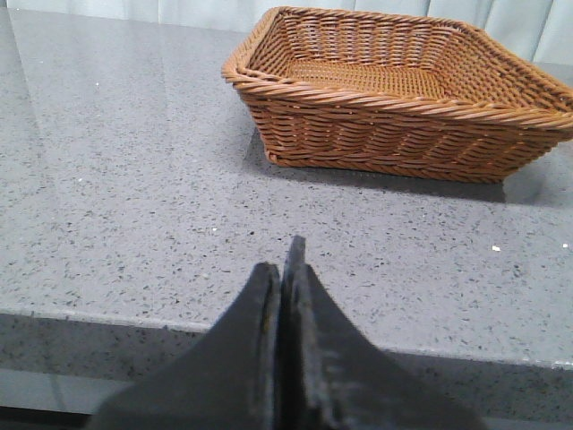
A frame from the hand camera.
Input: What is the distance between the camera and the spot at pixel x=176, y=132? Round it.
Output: It's roughly 35 centimetres from the lens.
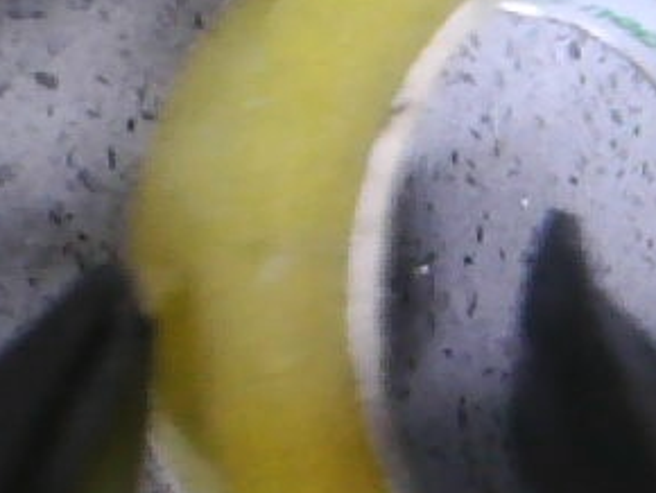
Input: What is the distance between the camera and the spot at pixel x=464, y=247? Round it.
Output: It's roughly 16 centimetres from the lens.
